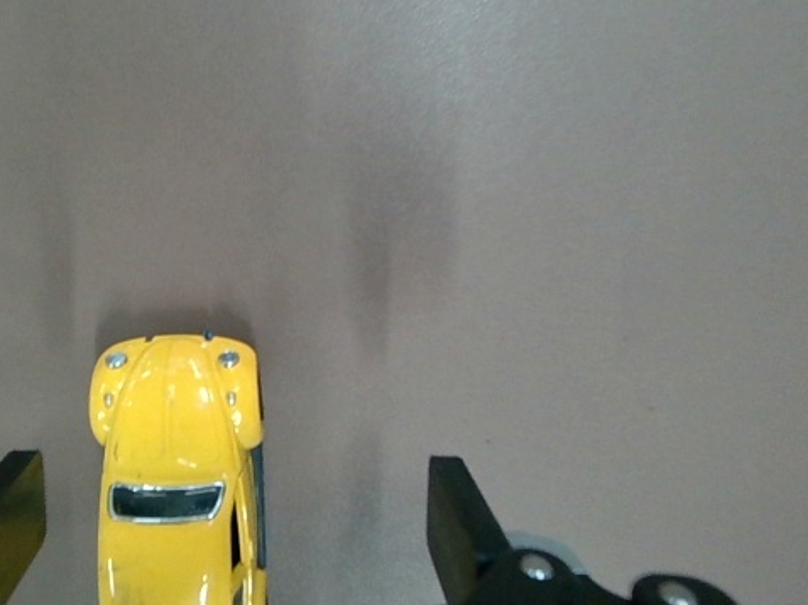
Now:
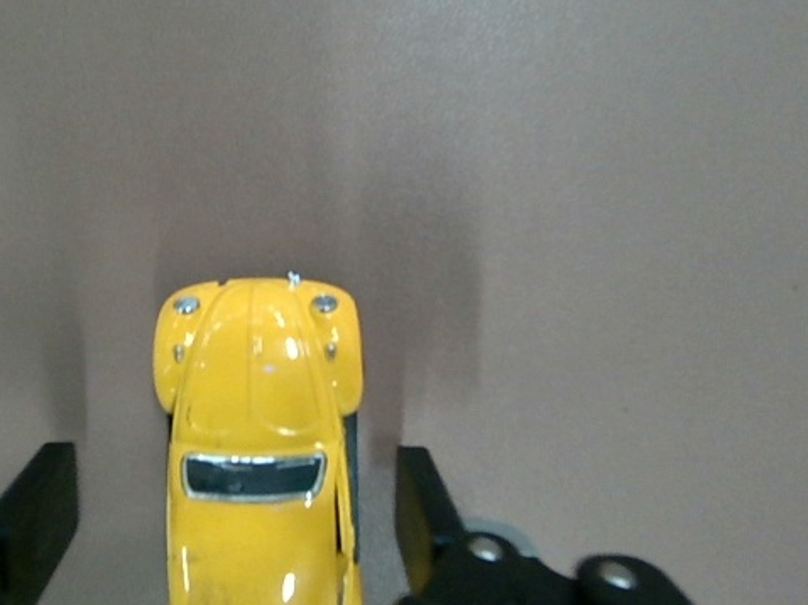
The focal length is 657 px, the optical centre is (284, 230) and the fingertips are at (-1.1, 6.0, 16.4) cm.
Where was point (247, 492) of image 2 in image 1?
[160, 515]
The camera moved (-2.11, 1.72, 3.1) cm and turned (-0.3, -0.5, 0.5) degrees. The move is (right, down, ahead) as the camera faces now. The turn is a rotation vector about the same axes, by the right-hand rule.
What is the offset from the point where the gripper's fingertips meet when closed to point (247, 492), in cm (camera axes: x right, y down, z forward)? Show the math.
In image 1: (160, 515)
Lens distortion: small
With the camera's turn undone = (160, 515) rotated by (0.3, 0.5, -0.5) degrees = (169, 512)
Shift in x = 169 - 247 = -78 px
Pixels from centre = 169 - 284 = -115 px
Depth = (focal length * move right - pixels from centre * move ahead) / shift = (657 * (-2.11) - (-115) * 3.1) / (-78) = (-1386.27 - (-356.5)) / (-78) = -1029.77 / (-78) = 13.2 cm
Right of the camera = (x - centre x) * depth / focal length = (247 - 284) * 13.2 / 657 = -0.7 cm
Down from the camera = (y - centre y) * depth / focal length = (492 - 230) * 13.2 / 657 = 5.3 cm
Offset = (right, down, depth) - fingertips = (-0.7, 5.3, 13.2) - (-1.1, 6.0, 16.4) = (0.4, -0.7, -3.2) cm
If I closed now, would that point be between the fingertips? maybe
